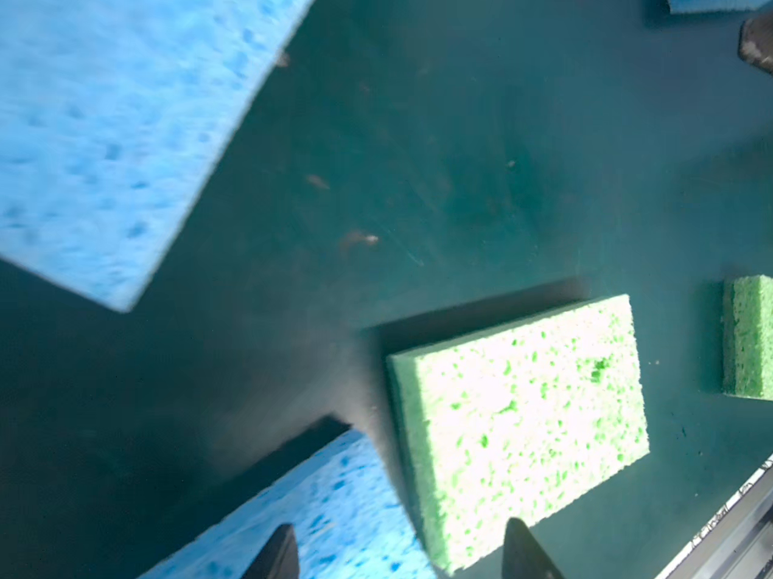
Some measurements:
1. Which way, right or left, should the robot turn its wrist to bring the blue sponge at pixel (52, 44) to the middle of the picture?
left
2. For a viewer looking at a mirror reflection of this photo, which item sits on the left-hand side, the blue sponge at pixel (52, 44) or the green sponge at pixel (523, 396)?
the green sponge
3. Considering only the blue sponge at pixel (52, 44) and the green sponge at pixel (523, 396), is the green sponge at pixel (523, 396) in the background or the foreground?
the background
